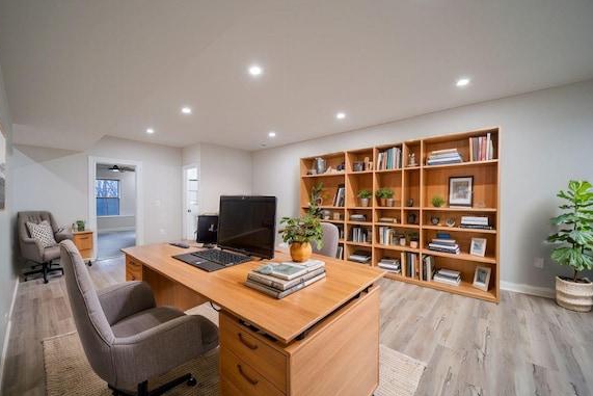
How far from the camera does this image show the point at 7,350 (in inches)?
68.5

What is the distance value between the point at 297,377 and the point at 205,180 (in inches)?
189

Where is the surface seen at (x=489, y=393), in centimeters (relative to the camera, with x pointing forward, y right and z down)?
(155, 123, 126)

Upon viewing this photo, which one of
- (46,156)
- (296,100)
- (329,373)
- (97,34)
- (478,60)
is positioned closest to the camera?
(329,373)

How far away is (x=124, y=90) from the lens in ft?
7.03

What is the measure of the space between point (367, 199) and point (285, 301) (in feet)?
10.5

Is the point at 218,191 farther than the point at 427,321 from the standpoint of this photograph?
Yes

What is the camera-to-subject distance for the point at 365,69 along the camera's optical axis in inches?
94.2

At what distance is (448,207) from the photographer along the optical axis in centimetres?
339

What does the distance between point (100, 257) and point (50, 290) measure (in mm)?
1945

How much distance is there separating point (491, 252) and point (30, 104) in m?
5.60

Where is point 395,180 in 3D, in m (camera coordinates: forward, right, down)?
(3.92, 1.57, -0.27)

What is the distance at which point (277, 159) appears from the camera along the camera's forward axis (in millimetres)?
5569

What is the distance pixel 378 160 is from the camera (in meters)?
3.87

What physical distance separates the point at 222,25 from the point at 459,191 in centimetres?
341

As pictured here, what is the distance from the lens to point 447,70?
246cm

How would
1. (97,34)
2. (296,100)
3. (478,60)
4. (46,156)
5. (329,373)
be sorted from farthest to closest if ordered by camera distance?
(46,156), (296,100), (478,60), (97,34), (329,373)

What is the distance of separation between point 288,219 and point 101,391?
1.66 metres

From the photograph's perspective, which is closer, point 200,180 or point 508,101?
point 508,101

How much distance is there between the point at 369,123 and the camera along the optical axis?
159 inches

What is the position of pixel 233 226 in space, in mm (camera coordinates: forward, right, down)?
(1743, -486, 216)

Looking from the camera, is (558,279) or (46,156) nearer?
(558,279)

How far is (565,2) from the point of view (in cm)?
171
